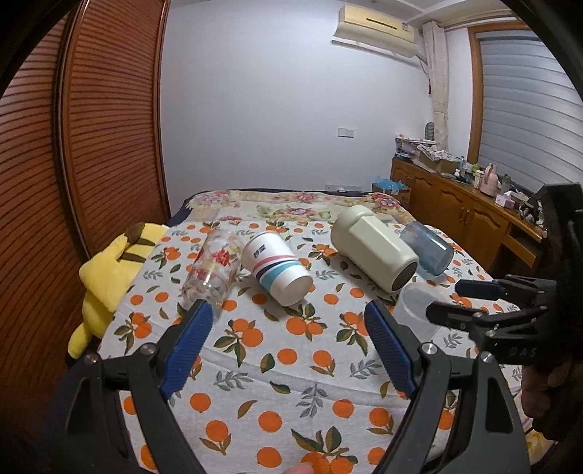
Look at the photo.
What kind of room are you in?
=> A bedroom
From where this photo was taken, how far away is the spot at pixel column 190, row 282, in metres?
=> 0.233
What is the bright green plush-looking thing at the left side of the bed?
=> It's yellow, not green.
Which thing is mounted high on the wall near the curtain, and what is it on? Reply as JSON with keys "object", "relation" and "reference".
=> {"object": "air conditioner", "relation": "on", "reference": "wall"}
